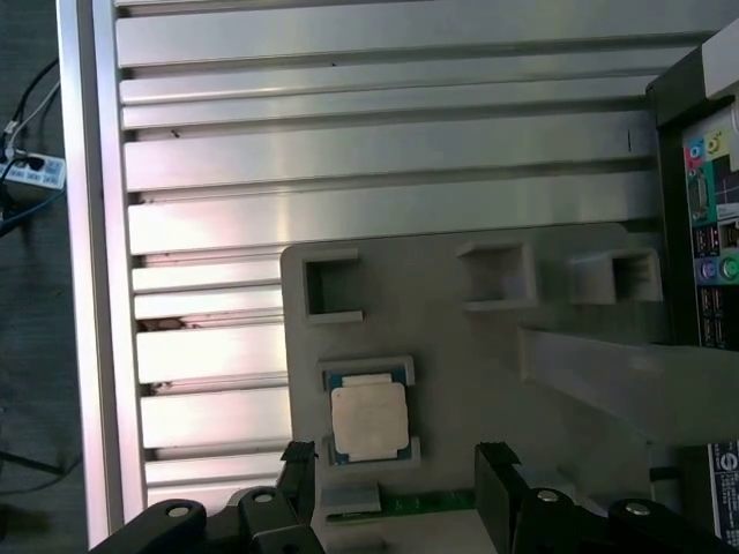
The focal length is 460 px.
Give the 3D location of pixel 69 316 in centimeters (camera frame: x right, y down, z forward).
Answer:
(-71.5, 8.2, 108.0)

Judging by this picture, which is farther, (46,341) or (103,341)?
(46,341)

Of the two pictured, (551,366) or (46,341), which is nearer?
(551,366)

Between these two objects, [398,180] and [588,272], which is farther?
[398,180]

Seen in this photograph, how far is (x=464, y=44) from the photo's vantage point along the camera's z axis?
29.2 cm

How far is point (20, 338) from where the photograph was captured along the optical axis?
107.7 cm

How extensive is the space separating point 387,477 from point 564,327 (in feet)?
0.467

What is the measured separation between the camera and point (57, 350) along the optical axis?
3.538ft

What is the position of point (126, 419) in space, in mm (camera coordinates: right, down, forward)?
(-150, 84, 279)

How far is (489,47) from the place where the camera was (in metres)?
0.292

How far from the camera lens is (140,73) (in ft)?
0.944

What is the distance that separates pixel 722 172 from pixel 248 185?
0.271 meters

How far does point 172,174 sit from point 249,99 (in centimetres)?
6.8

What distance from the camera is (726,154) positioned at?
0.243m

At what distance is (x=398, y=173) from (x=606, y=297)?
0.141m

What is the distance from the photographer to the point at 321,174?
0.287 meters

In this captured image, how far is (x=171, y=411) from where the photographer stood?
280 millimetres

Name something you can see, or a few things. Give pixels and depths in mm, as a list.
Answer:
- cpu (370, 419): 262 mm
